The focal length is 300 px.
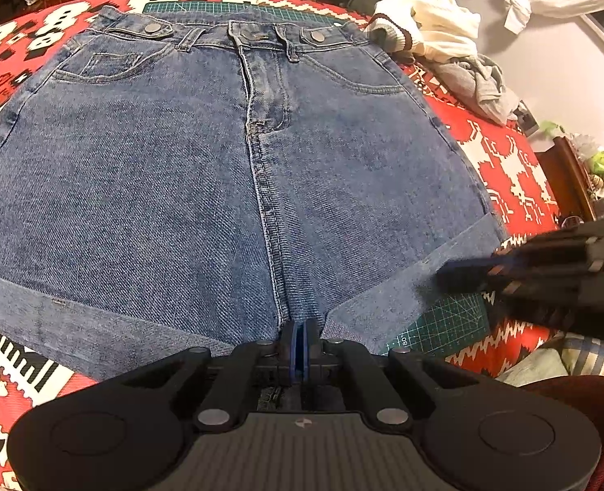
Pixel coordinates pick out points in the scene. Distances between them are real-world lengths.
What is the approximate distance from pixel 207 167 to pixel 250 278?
79 mm

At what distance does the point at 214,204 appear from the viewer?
181mm

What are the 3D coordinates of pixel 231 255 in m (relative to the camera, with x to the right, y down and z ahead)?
(-0.041, 0.005, 0.174)

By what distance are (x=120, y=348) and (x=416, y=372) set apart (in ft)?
0.472

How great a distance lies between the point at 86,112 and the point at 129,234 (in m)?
0.115

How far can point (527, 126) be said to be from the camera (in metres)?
1.035

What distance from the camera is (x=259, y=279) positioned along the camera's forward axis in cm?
17.4

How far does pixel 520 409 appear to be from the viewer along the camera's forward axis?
0.050 metres

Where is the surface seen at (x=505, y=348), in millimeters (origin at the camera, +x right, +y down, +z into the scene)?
(201, 100, 237)

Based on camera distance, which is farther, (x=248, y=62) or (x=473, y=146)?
(x=473, y=146)

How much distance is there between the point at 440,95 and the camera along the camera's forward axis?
0.359 meters

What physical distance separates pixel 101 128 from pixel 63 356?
155 millimetres

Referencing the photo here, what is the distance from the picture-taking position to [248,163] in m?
0.198

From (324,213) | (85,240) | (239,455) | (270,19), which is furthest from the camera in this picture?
(270,19)

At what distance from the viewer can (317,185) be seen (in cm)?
21.2

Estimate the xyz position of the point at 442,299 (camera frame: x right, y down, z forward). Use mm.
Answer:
(112, 42, 221)

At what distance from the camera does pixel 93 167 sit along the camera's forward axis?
162 millimetres

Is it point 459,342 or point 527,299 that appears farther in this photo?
point 459,342

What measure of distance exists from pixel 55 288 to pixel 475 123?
19.89 inches

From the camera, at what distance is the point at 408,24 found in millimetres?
304

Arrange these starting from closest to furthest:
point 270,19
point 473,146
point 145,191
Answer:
point 145,191 < point 270,19 < point 473,146

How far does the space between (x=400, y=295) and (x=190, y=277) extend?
14.1 centimetres

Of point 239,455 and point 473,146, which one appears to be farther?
point 473,146
